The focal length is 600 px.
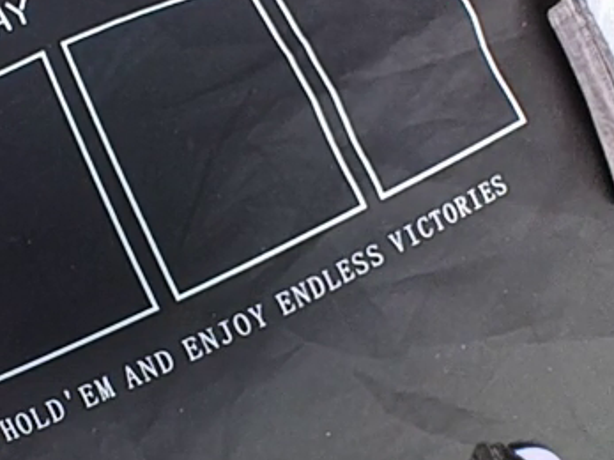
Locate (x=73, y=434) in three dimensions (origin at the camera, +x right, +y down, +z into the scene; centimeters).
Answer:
(-7.2, 6.7, 17.6)

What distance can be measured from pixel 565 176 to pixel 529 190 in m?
0.019

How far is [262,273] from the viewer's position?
0.641 feet

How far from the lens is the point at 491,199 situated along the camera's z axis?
218 millimetres

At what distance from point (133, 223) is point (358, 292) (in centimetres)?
7.8

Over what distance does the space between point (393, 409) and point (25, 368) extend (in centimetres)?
12.3

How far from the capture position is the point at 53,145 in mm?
183

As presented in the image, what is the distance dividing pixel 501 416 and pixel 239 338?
10.3cm

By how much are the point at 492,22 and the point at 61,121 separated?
0.557 ft

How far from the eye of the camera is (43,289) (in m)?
0.178

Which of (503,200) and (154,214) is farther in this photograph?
(503,200)

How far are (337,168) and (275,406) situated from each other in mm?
82

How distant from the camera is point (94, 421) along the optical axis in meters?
0.178

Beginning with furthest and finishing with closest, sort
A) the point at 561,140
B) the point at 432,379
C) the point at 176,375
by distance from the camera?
1. the point at 561,140
2. the point at 432,379
3. the point at 176,375

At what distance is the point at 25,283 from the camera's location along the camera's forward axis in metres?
0.177

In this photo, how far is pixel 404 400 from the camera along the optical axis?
0.666ft

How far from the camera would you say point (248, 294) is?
0.635ft

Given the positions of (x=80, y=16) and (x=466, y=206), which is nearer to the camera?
(x=80, y=16)

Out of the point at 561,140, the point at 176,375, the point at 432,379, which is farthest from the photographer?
the point at 561,140

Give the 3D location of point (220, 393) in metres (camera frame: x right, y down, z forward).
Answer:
(-0.027, 0.053, 0.188)

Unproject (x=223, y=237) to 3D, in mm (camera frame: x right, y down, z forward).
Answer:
(-27, 3, 193)

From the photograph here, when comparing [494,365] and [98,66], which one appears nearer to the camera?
[98,66]

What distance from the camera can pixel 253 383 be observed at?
0.628ft
